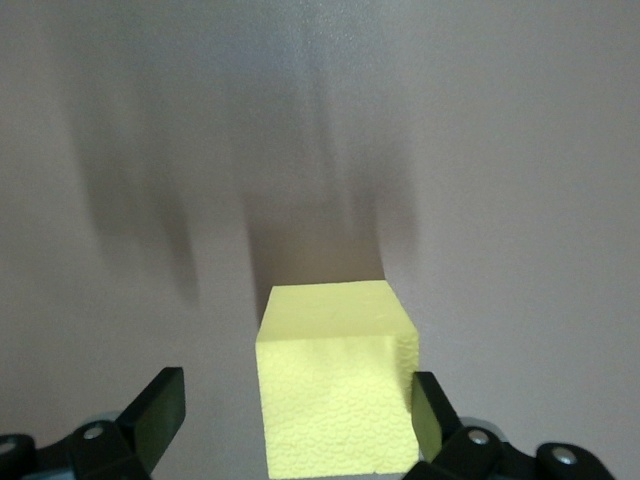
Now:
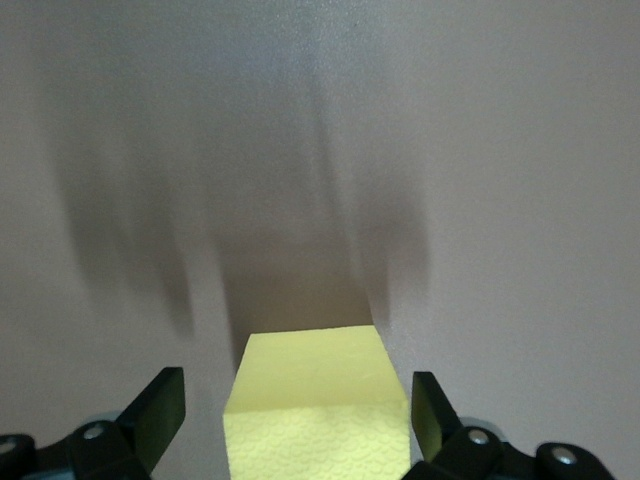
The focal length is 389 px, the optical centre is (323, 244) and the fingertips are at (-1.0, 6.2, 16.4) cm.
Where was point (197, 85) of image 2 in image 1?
[206, 65]
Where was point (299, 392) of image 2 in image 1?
[321, 327]
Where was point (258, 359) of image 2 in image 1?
[283, 304]
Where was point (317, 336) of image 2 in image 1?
[334, 288]
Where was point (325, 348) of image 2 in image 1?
[341, 297]
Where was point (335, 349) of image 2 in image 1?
[350, 297]
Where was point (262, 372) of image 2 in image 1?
[288, 313]
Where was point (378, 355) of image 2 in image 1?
[390, 302]
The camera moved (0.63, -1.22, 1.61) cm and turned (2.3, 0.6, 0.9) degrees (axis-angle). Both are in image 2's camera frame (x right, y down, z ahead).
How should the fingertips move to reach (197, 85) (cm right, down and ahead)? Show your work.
Same point in image 1: (206, 65)
Lens distortion: small
Corrected for the turn = (206, 65) rotated by (-2.3, -0.6, -0.9) degrees = (201, 85)
Disparity in x = 201 − 197 = 4 px, too small to triangulate
Depth ≈ 16.3 cm
Right of the camera = (x − centre x) × depth ÷ focal length = (197 − 323) × 16.3 ÷ 389 = -5.3 cm
Down from the camera = (y − centre y) × depth ÷ focal length = (85 − 244) × 16.3 ÷ 389 = -6.7 cm
From the fingertips = (right, down, depth) − fingertips = (-5.3, -6.7, 16.3) − (-1.0, 6.2, 16.4) = (-4.3, -12.9, -0.1) cm
Would the fingertips close on that exact spot? no
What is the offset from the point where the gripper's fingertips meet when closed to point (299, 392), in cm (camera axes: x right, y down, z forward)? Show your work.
Same point in image 1: (321, 327)
Lens distortion: small
Corrected for the turn = (321, 327) rotated by (-2.3, -0.6, -0.9) degrees = (318, 344)
Disparity in y = 344 − 392 = -48 px
Pixels from centre = 344 − 244 = 100 px
Depth = (focal length × move down − pixels from centre × move ahead) ÷ disparity = (389 × (-1.22) − 100 × 1.61) ÷ (-48) = (-474.58 − 161) ÷ (-48) = -635.58 ÷ (-48) = 13.2 cm
Right of the camera = (x − centre x) × depth ÷ focal length = (299 − 323) × 13.2 ÷ 389 = -0.8 cm
Down from the camera = (y − centre y) × depth ÷ focal length = (392 − 244) × 13.2 ÷ 389 = 5.0 cm
From the fingertips = (right, down, depth) − fingertips = (-0.8, 5.0, 13.2) − (-1.0, 6.2, 16.4) = (0.2, -1.2, -3.2) cm
Would the fingertips close on that exact spot? maybe
